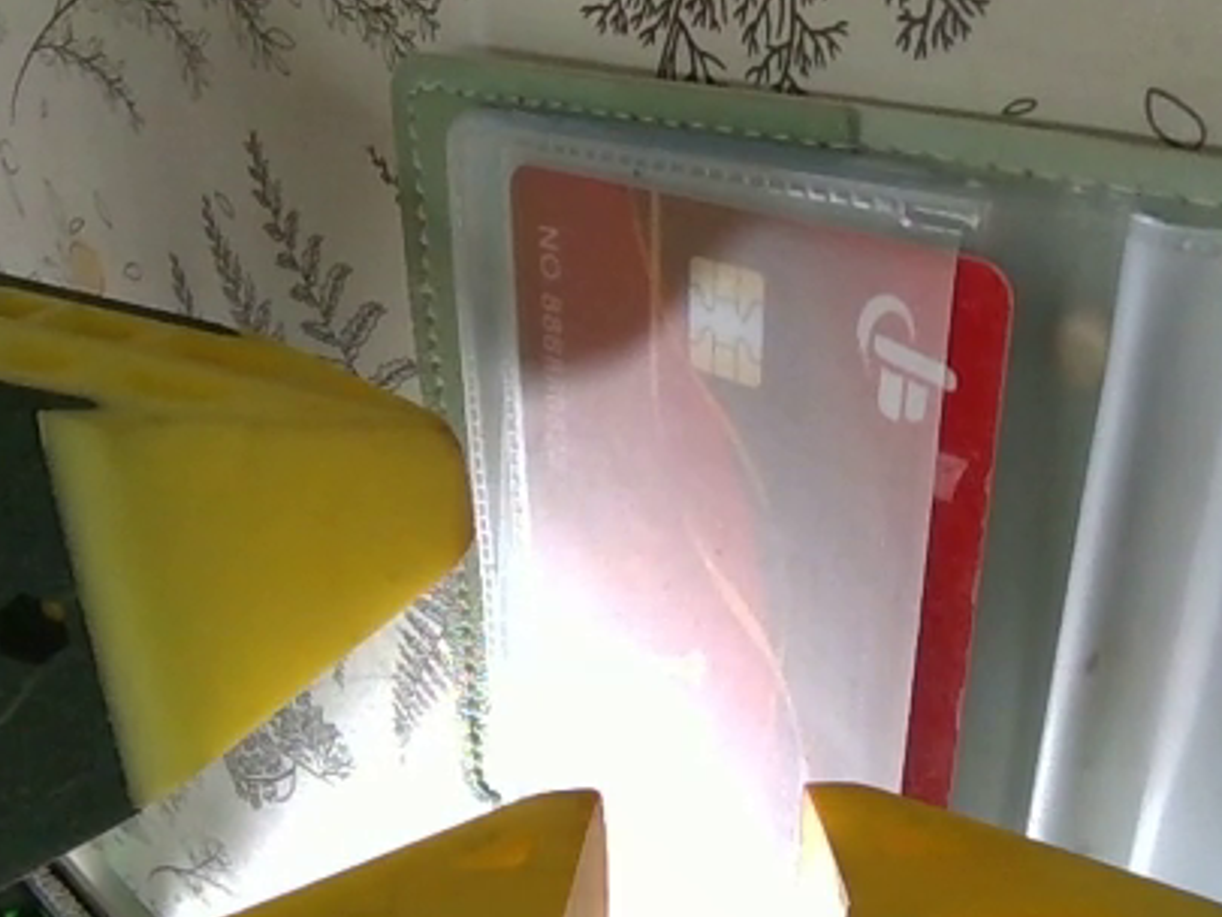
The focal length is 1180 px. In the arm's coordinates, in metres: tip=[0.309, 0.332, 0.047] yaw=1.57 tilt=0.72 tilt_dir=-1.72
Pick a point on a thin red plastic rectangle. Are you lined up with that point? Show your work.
Thin red plastic rectangle: at (713, 487)
Spot straight below the gripper: (870, 707)
Offset right in the picture: about -0.018 m
Offset up in the picture: about 0.018 m
Picture right, in the arm's axes = (cos(yaw), sin(yaw)) = (cos(1.57), sin(1.57)) = (0.001, 1.000)
Picture up, in the arm's axes = (-sin(yaw), cos(yaw)) = (-1.000, 0.001)
Move = offset right * picture right + offset up * picture up = -0.018 * (0.001, 1.000) + 0.018 * (-1.000, 0.001) = (-0.018, -0.018) m
Goal = tip + move = (0.309, 0.332) + (-0.018, -0.018) = (0.291, 0.314) m
Length of the move = sqrt((-0.018)^2 + (-0.018)^2) = 0.025 m
Lined up (within 0.02 m)? 0.025 >= 0.02, so no
